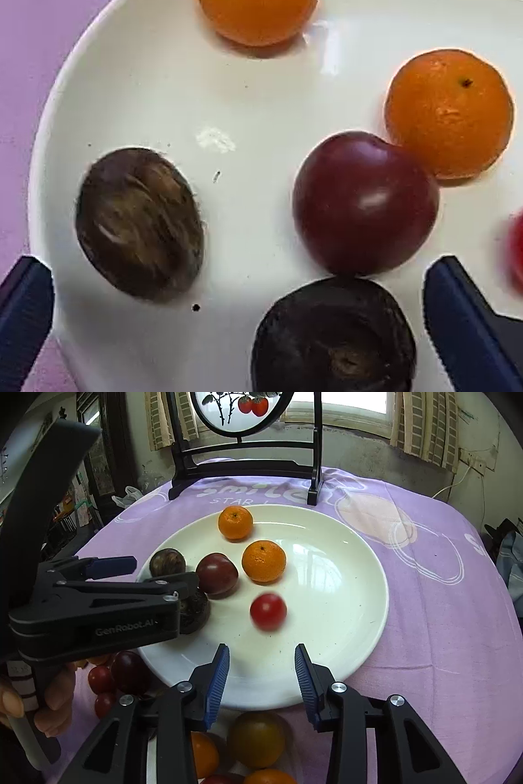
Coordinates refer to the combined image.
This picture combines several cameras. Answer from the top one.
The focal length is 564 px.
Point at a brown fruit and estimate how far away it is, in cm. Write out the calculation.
Position in the image: (138, 223)
Opposite edges: (74, 224), (203, 224)
Span in pixels = 203 − 74 = 129 px
True span ≈ 3.7 cm
Depth = focal length × true span ÷ span in pixels = 564 × 3.7 ÷ 129 = 16.2 cm
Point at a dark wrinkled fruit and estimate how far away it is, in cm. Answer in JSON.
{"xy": [334, 362], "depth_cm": 12.8}
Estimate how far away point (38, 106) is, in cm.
21.0
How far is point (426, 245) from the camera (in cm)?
17.1
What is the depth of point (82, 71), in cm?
18.2
